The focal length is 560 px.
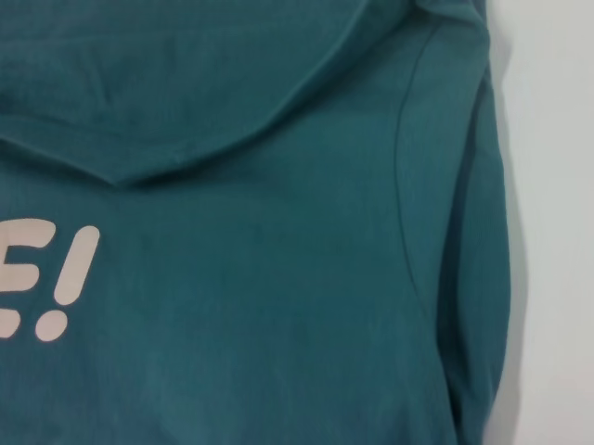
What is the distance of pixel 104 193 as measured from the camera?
0.27m

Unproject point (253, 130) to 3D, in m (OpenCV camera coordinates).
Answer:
(-0.023, -0.044, 0.264)

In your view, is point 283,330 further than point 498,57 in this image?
No

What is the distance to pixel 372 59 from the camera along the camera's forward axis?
27.6 centimetres

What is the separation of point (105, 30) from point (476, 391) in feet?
0.85

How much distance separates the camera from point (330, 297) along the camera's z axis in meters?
0.23

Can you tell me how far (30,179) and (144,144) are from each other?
5.8cm

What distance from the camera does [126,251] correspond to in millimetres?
247

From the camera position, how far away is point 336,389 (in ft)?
0.69

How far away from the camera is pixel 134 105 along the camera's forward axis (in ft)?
0.93

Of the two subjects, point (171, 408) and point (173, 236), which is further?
point (173, 236)

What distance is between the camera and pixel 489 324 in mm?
216

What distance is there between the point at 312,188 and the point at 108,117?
0.11m

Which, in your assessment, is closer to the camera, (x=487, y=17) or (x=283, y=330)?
(x=283, y=330)

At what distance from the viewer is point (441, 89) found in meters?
0.26

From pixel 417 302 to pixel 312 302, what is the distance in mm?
41

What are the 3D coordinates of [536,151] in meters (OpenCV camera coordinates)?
(0.101, -0.031, 0.245)

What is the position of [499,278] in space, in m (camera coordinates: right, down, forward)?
(0.078, 0.021, 0.223)

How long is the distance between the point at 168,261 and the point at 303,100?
99 mm

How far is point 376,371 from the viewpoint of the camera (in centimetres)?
21.0

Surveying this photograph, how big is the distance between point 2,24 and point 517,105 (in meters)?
0.28
